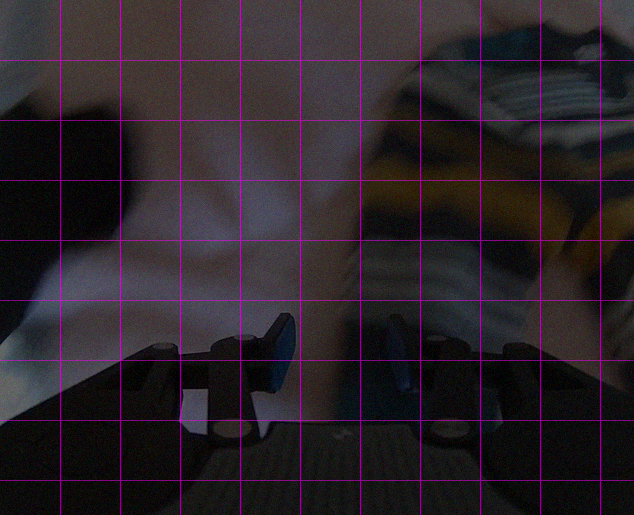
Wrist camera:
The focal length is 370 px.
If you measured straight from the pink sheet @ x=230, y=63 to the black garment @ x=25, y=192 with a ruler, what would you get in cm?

18.2 cm

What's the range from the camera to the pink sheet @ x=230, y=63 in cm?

26.3 cm

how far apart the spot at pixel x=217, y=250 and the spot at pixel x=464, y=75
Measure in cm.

23.5 cm

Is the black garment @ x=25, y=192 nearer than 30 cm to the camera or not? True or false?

true

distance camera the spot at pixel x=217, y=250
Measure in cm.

22.0 cm

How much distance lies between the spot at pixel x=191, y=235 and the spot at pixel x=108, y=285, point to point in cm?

6.3 cm

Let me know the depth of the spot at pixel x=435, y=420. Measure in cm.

6.4 cm

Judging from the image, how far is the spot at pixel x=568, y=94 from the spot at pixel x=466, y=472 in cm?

35.9 cm

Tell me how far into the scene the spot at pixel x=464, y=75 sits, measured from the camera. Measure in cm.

26.3 cm

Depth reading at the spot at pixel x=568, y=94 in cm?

27.0 cm

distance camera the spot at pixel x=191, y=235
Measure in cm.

22.2 cm

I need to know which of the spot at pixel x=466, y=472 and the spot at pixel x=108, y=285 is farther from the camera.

the spot at pixel x=108, y=285

